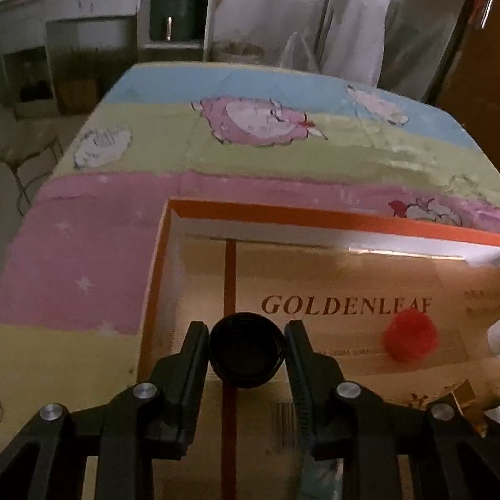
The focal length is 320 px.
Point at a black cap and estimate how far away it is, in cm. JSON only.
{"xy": [247, 344], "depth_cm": 12.4}
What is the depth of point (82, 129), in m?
0.263
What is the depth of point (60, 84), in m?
1.291
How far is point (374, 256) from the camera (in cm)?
19.8
